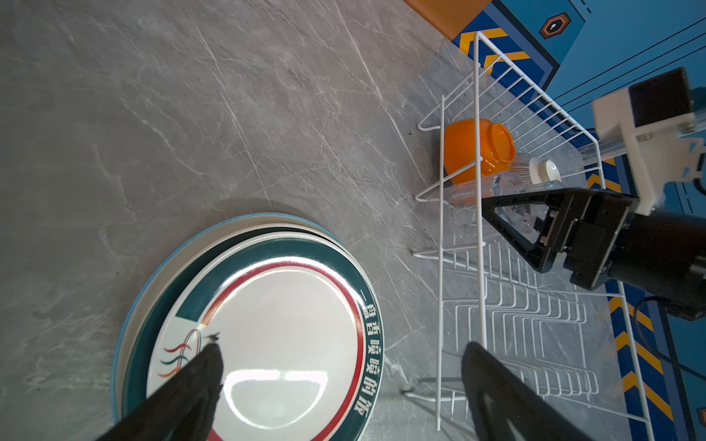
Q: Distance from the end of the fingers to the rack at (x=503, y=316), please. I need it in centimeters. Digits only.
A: 40.4
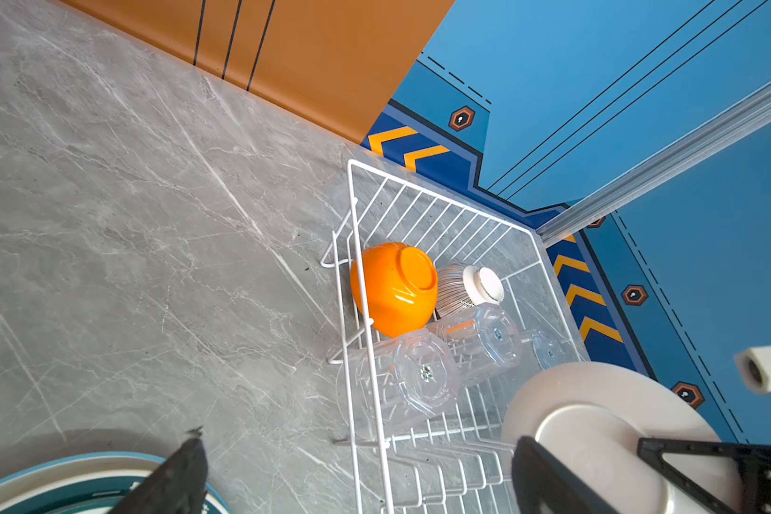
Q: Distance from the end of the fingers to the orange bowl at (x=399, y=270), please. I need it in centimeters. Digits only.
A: 25.9
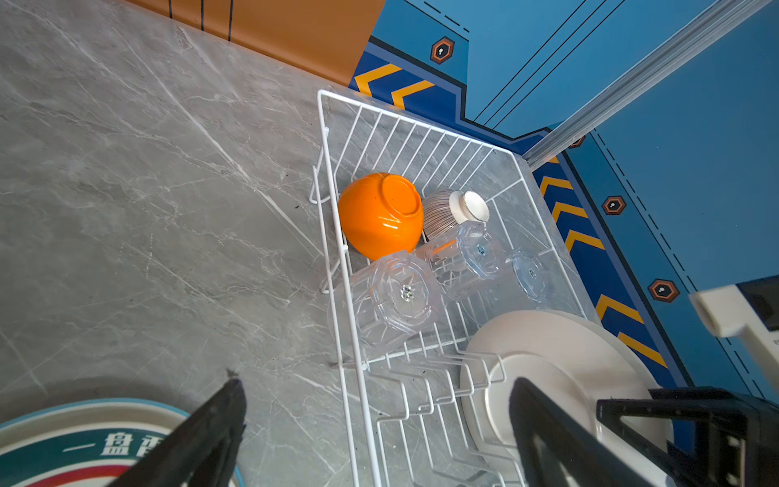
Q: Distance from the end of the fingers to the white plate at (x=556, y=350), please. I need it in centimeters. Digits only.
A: 25.8
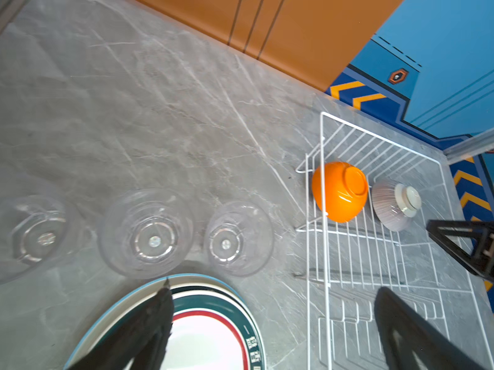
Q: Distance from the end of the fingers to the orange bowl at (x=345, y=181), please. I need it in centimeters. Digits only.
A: 30.1
